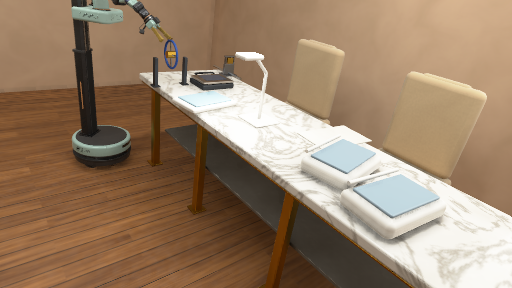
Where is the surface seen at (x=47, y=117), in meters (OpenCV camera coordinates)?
(-2.030, -0.258, 3.191)

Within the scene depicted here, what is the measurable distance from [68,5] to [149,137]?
1.864 metres

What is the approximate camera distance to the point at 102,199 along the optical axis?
7.272 feet

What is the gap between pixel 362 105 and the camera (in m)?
3.117

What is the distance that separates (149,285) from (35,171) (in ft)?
4.547

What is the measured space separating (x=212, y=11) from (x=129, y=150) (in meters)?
2.849

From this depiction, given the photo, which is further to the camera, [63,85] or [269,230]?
[63,85]

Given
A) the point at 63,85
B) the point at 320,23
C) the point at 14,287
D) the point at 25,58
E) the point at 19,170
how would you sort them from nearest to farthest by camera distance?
the point at 14,287 → the point at 19,170 → the point at 320,23 → the point at 25,58 → the point at 63,85

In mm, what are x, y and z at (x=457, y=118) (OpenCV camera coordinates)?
(1176, -149, 1913)

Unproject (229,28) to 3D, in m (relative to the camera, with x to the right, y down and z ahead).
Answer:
(-0.365, -1.592, 4.518)

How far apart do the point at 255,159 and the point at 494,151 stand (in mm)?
1915

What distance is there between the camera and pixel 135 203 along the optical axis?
2228 millimetres

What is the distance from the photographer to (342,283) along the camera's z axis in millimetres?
1422

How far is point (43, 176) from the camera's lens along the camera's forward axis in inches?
92.50

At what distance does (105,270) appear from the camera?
1713mm

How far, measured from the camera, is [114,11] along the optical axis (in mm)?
2210

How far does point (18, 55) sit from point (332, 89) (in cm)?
332.9

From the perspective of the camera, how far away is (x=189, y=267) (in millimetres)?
1809

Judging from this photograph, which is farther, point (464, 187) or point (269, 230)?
point (464, 187)

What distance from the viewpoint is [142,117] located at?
138.19 inches

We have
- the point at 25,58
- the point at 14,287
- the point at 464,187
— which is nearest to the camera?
the point at 14,287

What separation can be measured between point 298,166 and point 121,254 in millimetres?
1125

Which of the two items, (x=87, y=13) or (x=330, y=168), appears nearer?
(x=330, y=168)
